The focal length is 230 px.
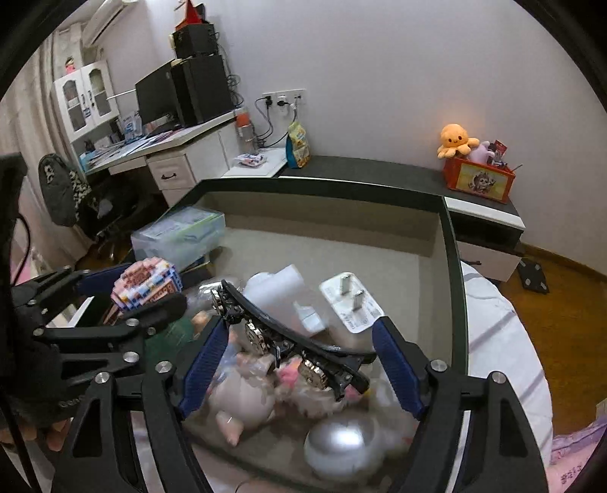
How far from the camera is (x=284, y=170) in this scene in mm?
1084

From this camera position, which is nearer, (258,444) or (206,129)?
(258,444)

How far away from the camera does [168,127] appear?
1.144 m

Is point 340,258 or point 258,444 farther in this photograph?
point 340,258

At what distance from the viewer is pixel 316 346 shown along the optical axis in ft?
0.313

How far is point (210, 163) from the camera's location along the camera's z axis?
0.999 m

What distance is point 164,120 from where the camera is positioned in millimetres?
1229

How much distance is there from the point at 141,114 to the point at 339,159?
1.434 metres

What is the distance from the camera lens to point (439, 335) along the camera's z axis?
13.0 centimetres

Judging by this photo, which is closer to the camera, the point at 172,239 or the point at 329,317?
the point at 329,317

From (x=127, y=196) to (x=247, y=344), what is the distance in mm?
1852

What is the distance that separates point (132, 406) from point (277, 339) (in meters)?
0.069

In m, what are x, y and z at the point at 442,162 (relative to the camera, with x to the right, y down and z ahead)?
(0.724, -0.490, 0.942)

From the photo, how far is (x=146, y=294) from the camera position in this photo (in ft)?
0.440

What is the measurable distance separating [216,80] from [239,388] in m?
1.310

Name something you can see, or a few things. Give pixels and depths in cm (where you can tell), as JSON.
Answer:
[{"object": "striped bed cover", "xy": [501, 341]}, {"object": "dark shelf", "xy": [379, 171], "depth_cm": 99.7}, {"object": "desk", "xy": [181, 140], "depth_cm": 80.6}, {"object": "headband", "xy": [266, 317], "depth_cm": 10.4}]

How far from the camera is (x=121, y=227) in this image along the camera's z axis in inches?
56.86

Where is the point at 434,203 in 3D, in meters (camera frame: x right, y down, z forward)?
(0.125, -0.052, 0.185)
